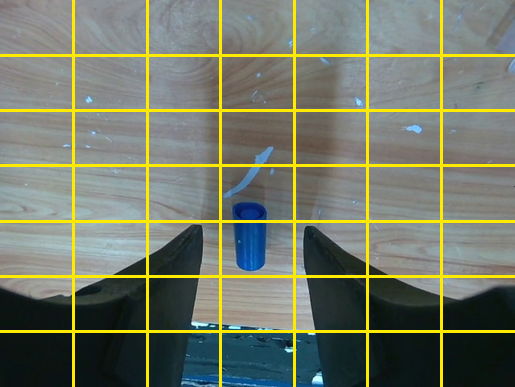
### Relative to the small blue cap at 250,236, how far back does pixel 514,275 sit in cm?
2.3

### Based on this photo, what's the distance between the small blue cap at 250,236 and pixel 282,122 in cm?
5.1

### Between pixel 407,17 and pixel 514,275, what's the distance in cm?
14.7

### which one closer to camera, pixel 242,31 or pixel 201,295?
pixel 242,31

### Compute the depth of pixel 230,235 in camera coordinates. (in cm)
16.1

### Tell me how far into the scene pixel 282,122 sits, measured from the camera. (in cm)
12.8

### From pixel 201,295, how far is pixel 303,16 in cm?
15.3

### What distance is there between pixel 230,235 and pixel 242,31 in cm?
9.4

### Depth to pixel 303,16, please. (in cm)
10.8

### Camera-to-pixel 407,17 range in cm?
10.6

